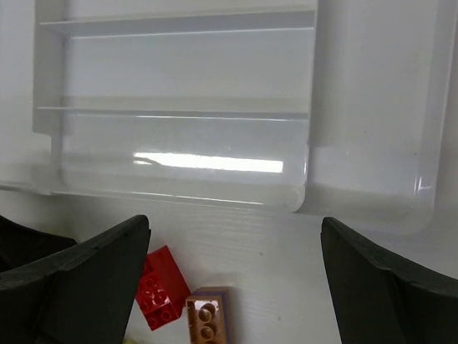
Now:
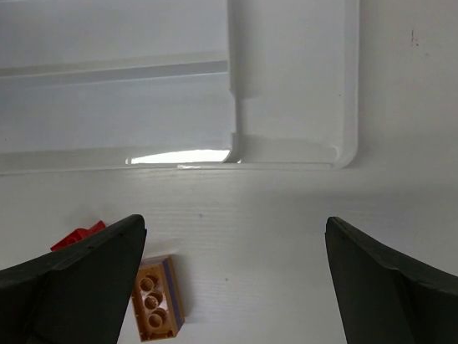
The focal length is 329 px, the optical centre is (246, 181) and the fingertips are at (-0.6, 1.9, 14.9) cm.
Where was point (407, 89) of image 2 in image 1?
out of view
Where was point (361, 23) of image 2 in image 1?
[448, 82]
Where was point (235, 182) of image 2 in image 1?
[299, 227]
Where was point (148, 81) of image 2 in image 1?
[226, 121]
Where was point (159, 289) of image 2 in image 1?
[216, 321]
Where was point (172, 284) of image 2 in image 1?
[227, 316]
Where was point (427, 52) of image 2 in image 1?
out of view
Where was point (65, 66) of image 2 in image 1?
[151, 100]
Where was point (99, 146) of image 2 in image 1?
[172, 176]
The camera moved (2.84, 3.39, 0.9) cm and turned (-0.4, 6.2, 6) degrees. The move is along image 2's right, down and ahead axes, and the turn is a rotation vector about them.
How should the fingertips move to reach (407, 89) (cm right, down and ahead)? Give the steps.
In image 1: out of view, so can't triangulate
Depth by eye: about 26.8 cm
Right of the camera: about 13.3 cm
Down from the camera: about -7.6 cm
From the fingertips = (right, down, depth) - fingertips = (13.3, -7.6, 26.8) - (-0.6, 1.9, 14.9) = (13.9, -9.5, 11.9) cm
Is that point where the fingertips would close? no
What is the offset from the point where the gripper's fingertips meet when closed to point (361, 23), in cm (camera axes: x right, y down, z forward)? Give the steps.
In image 1: (448, 82)
Lens distortion: small
With the camera's turn undone = (448, 82) rotated by (0.4, -6.2, -6) degrees = (392, 67)
Shift in y = 67 - 23 = 44 px
Pixels from centre = 67 - 181 = -114 px
Depth = (focal length * move down - pixels from centre * move ahead) / shift = (329 * 3.39 - (-114) * 0.9) / 44 = (1115.31 - (-102.6)) / 44 = 1217.91 / 44 = 27.7 cm
Right of the camera: about 9.8 cm
Down from the camera: about -13.5 cm
From the fingertips = (right, down, depth) - fingertips = (9.8, -13.5, 27.7) - (-0.6, 1.9, 14.9) = (10.4, -15.4, 12.8) cm
Is that point where the fingertips would close? no
